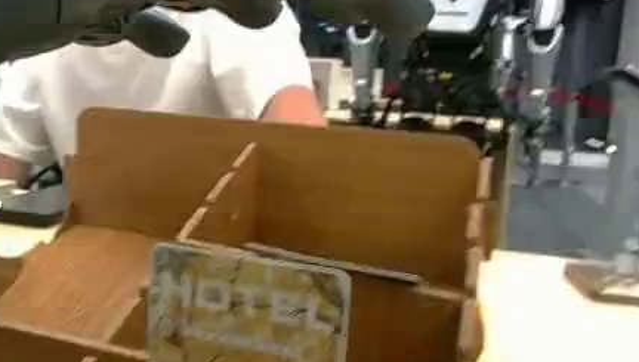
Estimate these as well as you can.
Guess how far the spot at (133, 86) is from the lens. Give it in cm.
82
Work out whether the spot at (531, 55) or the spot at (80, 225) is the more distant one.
spot at (531, 55)
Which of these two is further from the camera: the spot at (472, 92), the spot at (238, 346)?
spot at (472, 92)
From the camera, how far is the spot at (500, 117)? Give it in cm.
171
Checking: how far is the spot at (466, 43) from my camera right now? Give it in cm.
168
